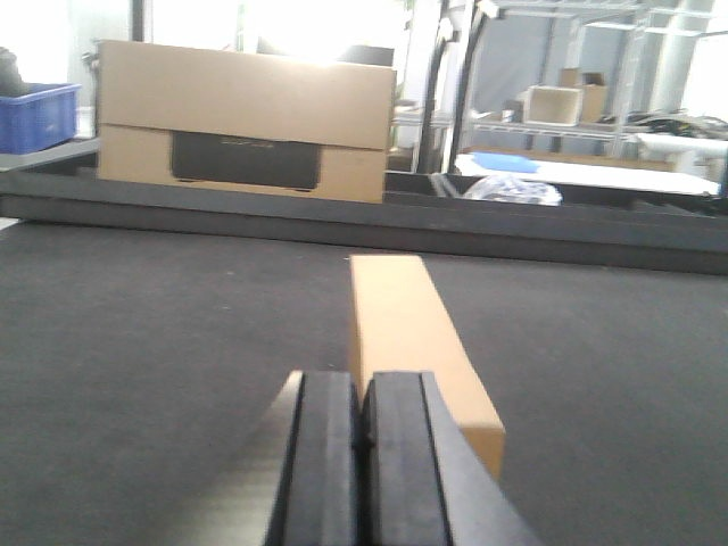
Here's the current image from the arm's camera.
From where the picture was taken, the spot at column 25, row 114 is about 1.520 metres away.
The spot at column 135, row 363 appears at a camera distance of 0.540 metres.
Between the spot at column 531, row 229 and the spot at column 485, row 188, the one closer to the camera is the spot at column 531, row 229.
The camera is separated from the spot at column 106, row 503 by 0.370 metres.
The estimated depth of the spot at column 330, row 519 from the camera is 0.082 metres.
